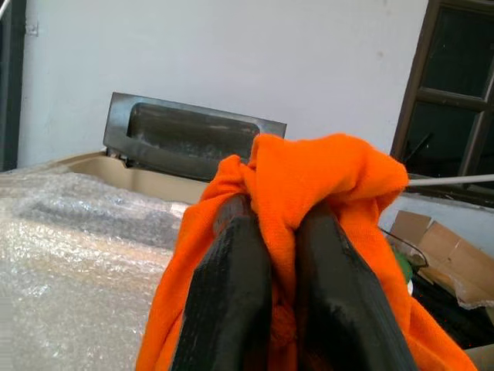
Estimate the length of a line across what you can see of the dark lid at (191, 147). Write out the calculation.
Actual size ≈ 17.4 cm
Edges: (186, 177), (199, 106)
Size in pixels = √((199 − 186)² + (177 − 106)²) = 72 px
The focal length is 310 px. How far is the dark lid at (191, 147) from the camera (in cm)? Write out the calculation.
Distance = focal length × actual size / size in pixels = 310 × 17.4 / 72 = 74.9 cm
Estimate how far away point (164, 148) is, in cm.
75.5
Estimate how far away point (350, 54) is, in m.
0.86
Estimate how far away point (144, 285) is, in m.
0.35
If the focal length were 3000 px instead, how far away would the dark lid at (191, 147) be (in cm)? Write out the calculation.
Distance = focal length × actual size / size in pixels = 3000 × 17.4 / 72 = 725.0 cm
